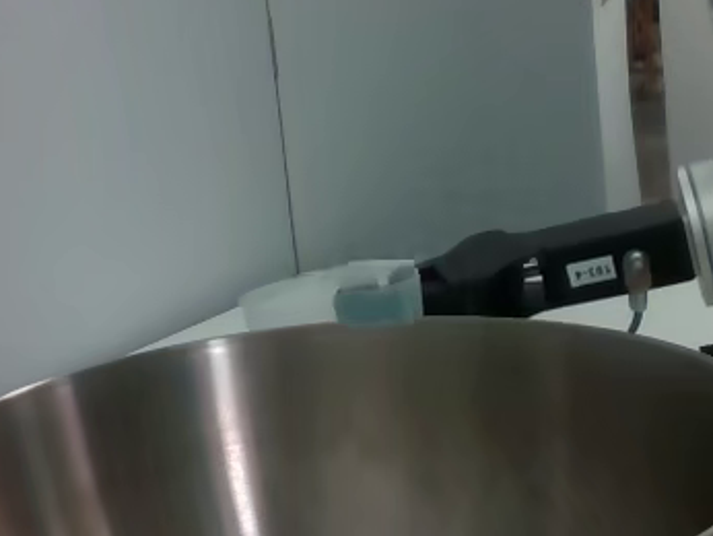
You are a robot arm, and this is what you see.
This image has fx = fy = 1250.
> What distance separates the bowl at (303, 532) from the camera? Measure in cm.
40.0
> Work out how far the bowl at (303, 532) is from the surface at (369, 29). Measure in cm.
71.8
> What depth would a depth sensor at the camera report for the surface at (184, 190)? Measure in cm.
86.0
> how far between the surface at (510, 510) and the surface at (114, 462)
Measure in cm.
12.0
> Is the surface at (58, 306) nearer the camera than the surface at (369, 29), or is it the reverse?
surface at (58, 306)
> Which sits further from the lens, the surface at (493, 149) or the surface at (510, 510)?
surface at (493, 149)
